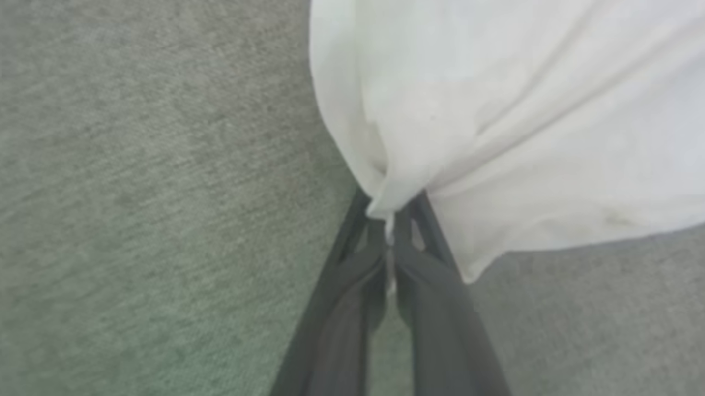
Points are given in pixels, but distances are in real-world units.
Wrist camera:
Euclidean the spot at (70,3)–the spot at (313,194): 6.4 cm
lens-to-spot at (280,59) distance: 9.6 cm
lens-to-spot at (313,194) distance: 9.8 cm
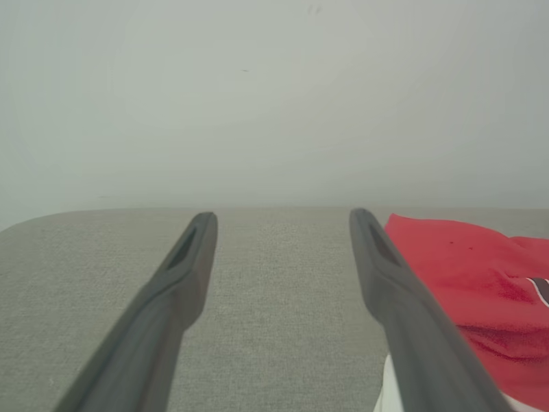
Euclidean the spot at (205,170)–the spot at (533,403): 54.2 cm
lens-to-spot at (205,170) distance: 61.6 cm
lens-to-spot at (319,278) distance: 31.3 cm
